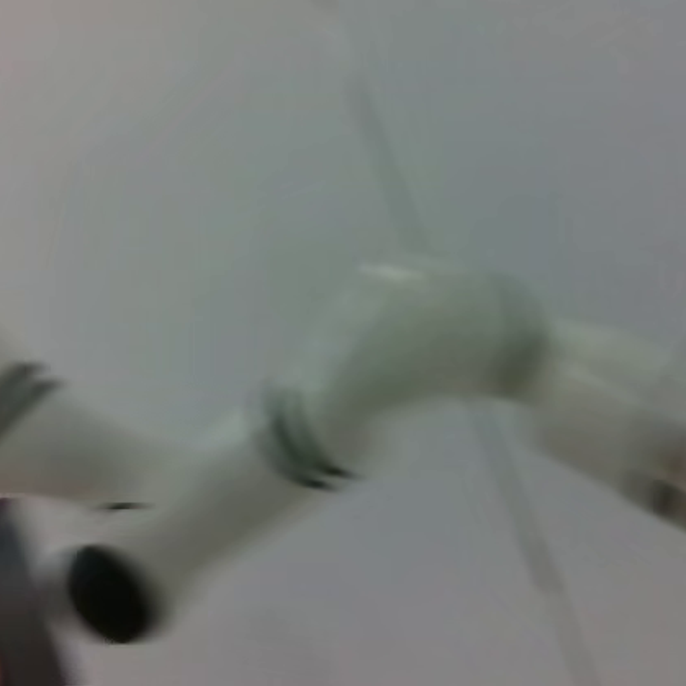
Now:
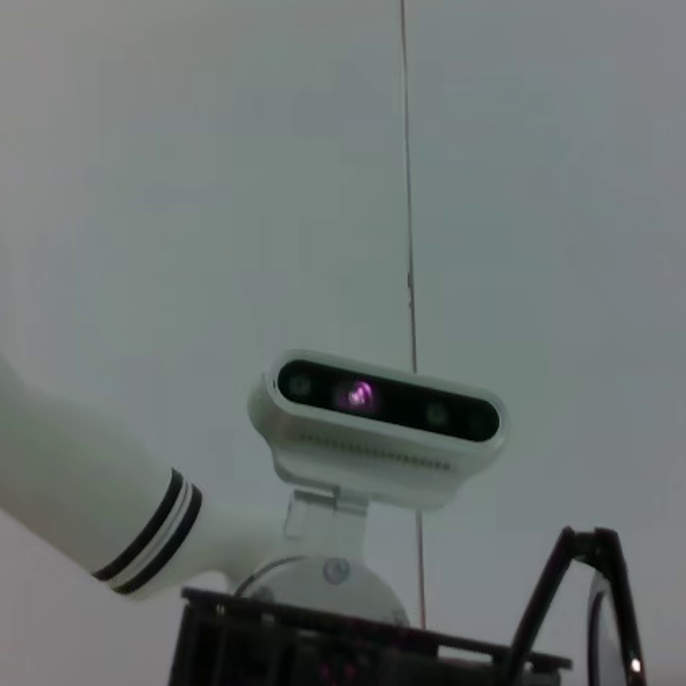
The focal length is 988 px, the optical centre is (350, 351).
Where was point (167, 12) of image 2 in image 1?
[254, 262]
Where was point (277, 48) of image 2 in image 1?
[347, 257]
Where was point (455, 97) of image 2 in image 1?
[501, 242]
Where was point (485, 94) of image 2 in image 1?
[523, 231]
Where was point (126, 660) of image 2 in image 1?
out of view
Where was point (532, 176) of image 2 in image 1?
[588, 279]
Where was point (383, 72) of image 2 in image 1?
[436, 244]
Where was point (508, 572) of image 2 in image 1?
out of view
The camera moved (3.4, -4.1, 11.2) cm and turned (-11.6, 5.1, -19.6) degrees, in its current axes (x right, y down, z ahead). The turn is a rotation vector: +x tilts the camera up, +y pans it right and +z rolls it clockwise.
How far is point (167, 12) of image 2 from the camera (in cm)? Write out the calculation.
Match in image 1: (254, 262)
Lens distortion: small
With the camera's turn undone = (254, 262) rotated by (11.6, -5.1, 19.6) degrees = (232, 11)
Parallax in x = 232 - 167 = 65 px
Pixels from centre = 232 - 350 = -118 px
Depth = (focal length * move right - pixels from centre * move ahead) / parallax = (988 * 3.4 - (-118) * 11.2) / 65 = (3359.2 - (-1321.6)) / 65 = 4680.8 / 65 = 72.0 cm
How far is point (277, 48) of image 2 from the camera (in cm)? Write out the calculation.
Match in image 1: (347, 257)
Lens distortion: small
With the camera's turn undone = (347, 257) rotated by (11.6, -5.1, 19.6) degrees = (327, 41)
Parallax in x = 327 - 277 = 50 px
Pixels from centre = 327 - 350 = -23 px
Depth = (focal length * move right - pixels from centre * move ahead) / parallax = (988 * 3.4 - (-23) * 11.2) / 50 = (3359.2 - (-257.6)) / 50 = 3616.8 / 50 = 72.3 cm
